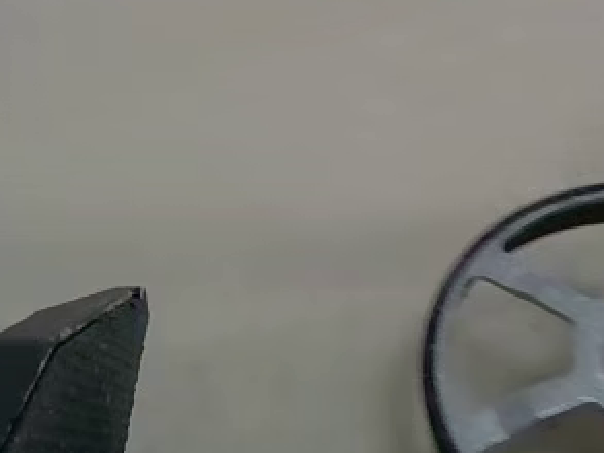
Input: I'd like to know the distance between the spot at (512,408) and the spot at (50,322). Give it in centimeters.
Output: The segment joining the spot at (512,408) and the spot at (50,322) has a length of 8.3 centimeters.
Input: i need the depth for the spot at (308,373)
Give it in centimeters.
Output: Relative to the camera, the spot at (308,373) sits at a depth of 17.9 centimeters.
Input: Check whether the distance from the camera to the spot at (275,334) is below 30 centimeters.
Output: yes
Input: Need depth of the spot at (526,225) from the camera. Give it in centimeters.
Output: Along the camera's viewing axis, the spot at (526,225) is 15.9 centimeters out.
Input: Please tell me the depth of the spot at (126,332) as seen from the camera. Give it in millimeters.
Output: The spot at (126,332) is at a depth of 97 millimeters.
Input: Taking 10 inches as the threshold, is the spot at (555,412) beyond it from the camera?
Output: no
